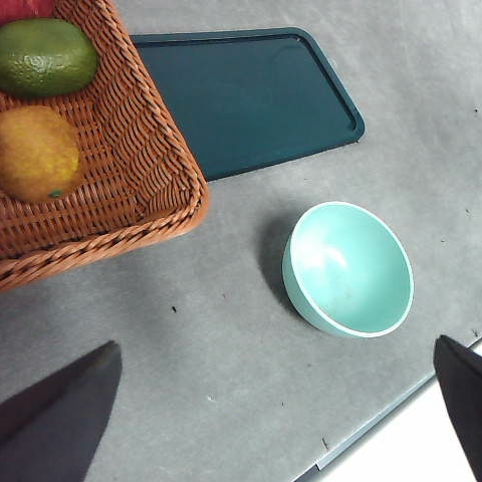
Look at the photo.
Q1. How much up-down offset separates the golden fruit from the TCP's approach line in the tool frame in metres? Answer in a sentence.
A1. You need 0.020 m up.

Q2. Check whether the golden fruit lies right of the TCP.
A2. No.

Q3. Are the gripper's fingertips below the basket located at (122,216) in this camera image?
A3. Yes.

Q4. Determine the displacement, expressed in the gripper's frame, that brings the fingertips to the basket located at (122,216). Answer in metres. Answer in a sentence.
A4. You'd move 0.124 m left, 0.035 m down and 0.236 m forward.

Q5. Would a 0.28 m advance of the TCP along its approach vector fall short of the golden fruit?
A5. No.

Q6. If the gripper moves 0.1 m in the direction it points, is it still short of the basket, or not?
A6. Yes.

